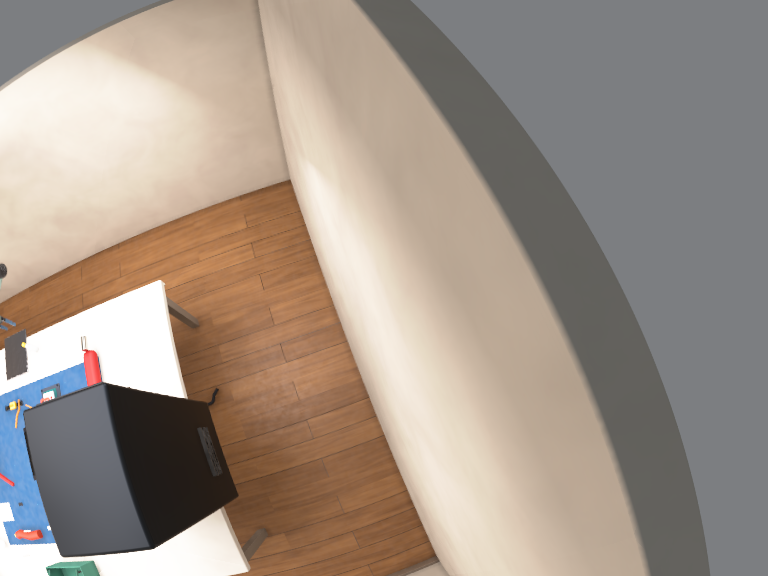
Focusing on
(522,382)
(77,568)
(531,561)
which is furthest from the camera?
(77,568)

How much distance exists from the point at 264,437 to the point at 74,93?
8.075 ft

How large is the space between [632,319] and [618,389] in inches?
2.40

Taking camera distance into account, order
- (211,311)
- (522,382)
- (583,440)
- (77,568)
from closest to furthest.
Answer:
(583,440) < (522,382) < (77,568) < (211,311)

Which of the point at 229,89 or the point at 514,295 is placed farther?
the point at 229,89

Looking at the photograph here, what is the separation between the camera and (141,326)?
5.597 feet

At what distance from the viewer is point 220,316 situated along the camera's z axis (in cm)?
252.0

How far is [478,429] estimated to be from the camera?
49.0 cm

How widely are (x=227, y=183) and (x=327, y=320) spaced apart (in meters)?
1.359

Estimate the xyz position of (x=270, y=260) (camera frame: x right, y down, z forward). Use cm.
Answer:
(-86.1, -20.9, 270.3)

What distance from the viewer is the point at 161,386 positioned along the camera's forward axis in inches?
63.51

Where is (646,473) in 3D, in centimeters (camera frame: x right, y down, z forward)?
(20.4, 14.4, 21.0)

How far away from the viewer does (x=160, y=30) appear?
51.91 inches

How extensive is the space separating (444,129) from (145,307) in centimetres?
200.1

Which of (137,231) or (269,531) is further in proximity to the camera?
(137,231)

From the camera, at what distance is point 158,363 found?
1.651 m

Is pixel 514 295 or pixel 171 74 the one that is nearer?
pixel 514 295

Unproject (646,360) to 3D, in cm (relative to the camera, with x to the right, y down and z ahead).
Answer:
(21.3, 5.9, 24.2)

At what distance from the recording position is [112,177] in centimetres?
201.5

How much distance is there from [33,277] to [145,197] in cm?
156.1

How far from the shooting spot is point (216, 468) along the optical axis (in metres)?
1.335

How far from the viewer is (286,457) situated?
2229 millimetres

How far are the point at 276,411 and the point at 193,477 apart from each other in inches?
47.65
